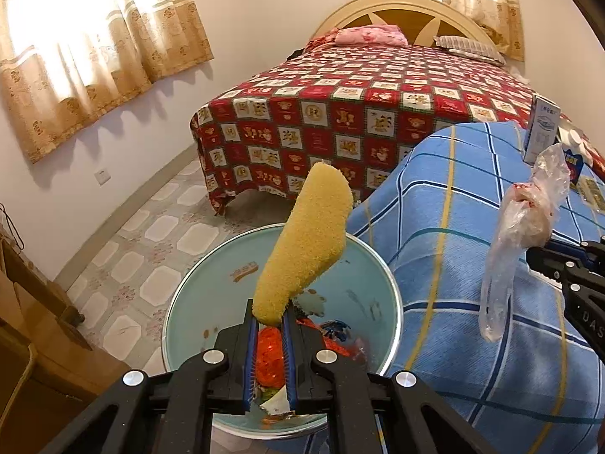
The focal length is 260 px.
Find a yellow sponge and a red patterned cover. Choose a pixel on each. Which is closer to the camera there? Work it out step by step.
Yellow sponge: pixel (311, 242), depth ≈ 11.2 cm
Red patterned cover: pixel (351, 108), depth ≈ 63.2 cm
Compare the depths: 11.2 < 63.2
Closer to the camera: yellow sponge
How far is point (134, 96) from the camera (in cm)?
126.1
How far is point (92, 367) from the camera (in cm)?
44.9
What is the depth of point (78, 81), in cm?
89.1
